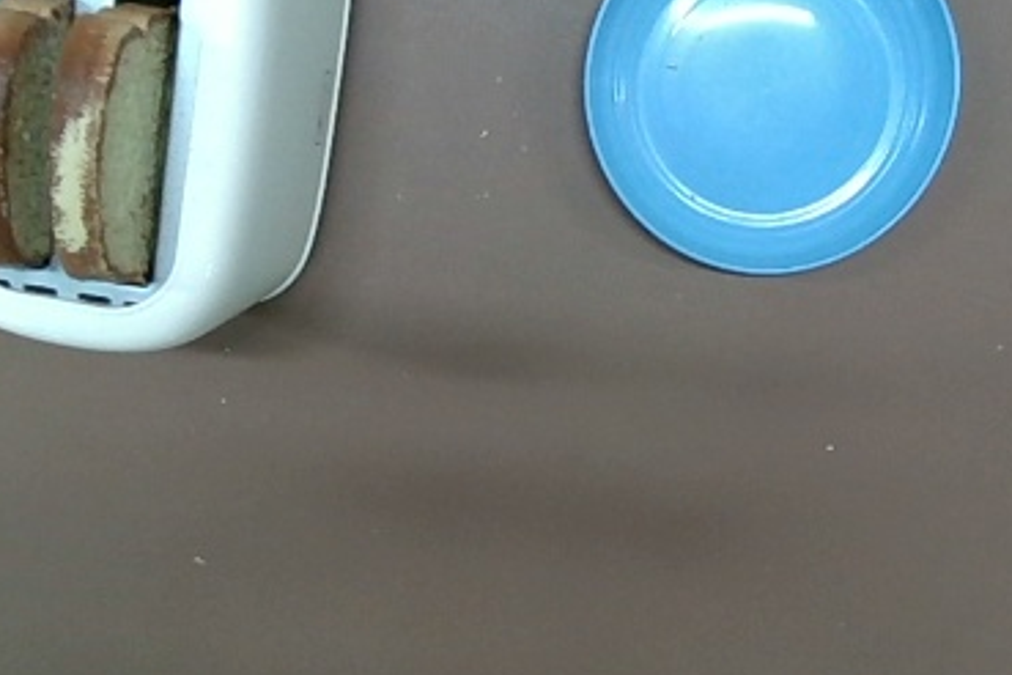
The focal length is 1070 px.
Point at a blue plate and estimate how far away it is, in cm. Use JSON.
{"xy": [774, 58], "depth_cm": 57.1}
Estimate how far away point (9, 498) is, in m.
0.62
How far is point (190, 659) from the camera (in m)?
0.64
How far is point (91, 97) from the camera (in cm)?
36.7
